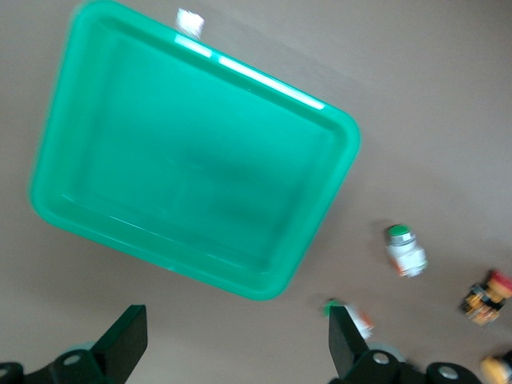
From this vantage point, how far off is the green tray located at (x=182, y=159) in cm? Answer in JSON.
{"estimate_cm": 39.1}
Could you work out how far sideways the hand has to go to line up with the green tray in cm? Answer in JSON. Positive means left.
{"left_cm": 8.7}
